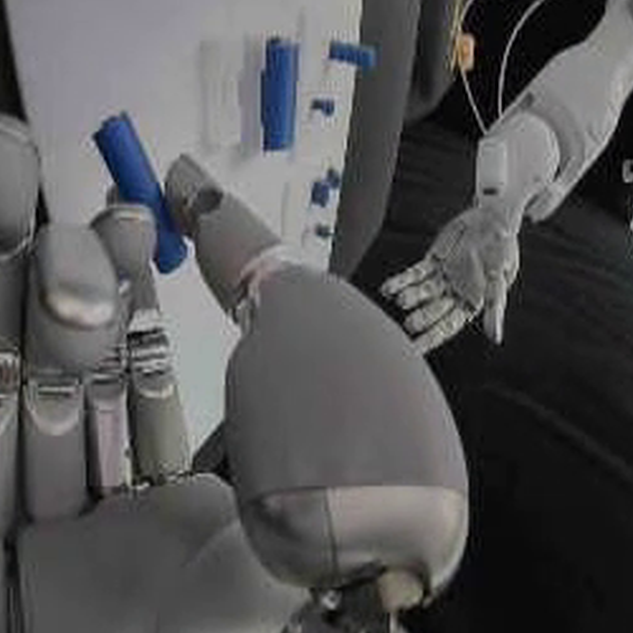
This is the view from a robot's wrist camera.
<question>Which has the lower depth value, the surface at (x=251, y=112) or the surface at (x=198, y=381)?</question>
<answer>The surface at (x=251, y=112).</answer>
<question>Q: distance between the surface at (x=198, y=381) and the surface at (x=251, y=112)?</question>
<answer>About 18.4 cm.</answer>
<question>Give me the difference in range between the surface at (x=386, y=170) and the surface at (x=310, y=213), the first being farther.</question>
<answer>About 33.5 cm.</answer>
